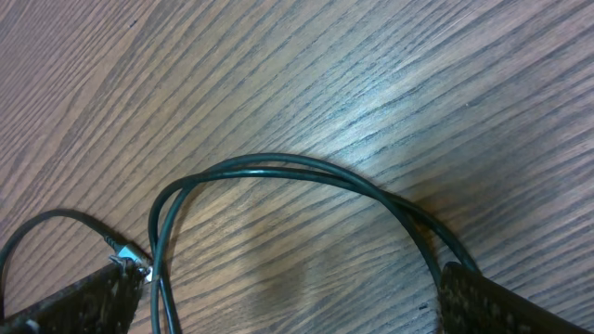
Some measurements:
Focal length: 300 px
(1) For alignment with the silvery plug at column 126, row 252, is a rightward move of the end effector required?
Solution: No.
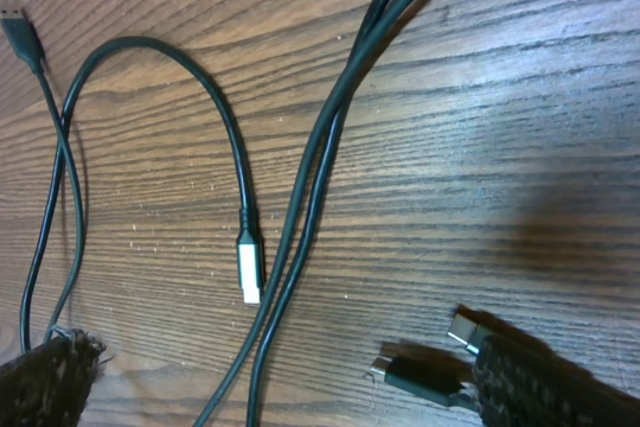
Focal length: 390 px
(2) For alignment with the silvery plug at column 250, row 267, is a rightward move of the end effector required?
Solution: No.
